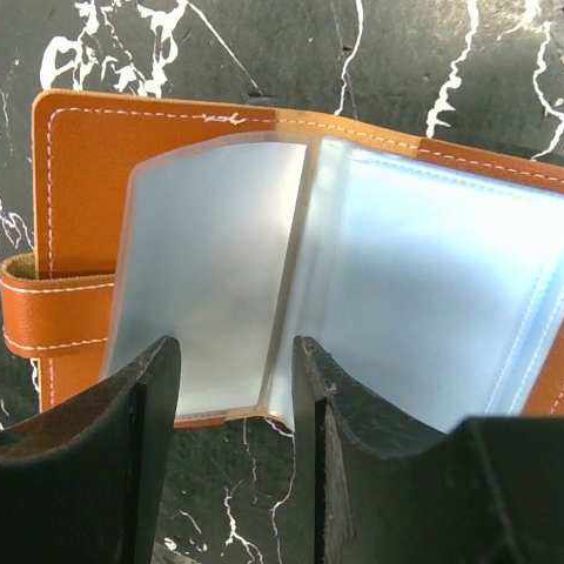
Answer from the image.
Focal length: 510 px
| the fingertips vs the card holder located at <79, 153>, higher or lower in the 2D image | lower |
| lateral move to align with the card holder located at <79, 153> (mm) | left 31 |
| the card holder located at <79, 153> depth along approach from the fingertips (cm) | 1.0 |
